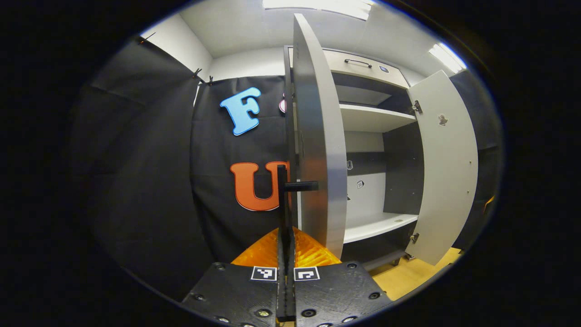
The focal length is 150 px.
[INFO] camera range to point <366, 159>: 0.622 metres
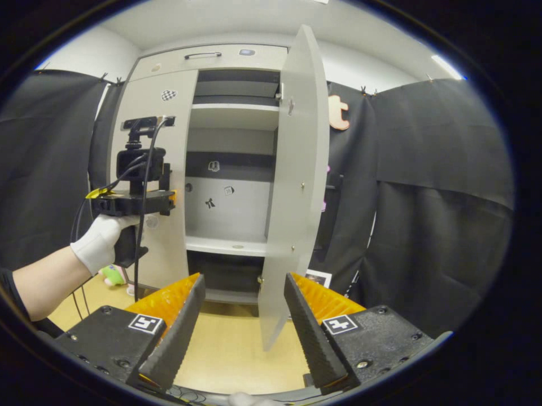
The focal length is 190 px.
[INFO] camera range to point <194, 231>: 0.718 metres
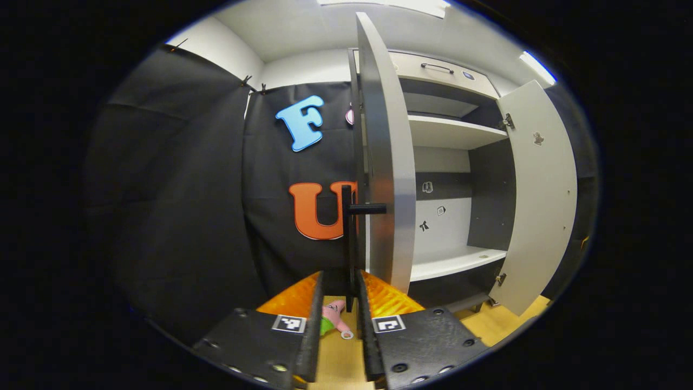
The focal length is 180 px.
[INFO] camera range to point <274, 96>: 0.748 metres
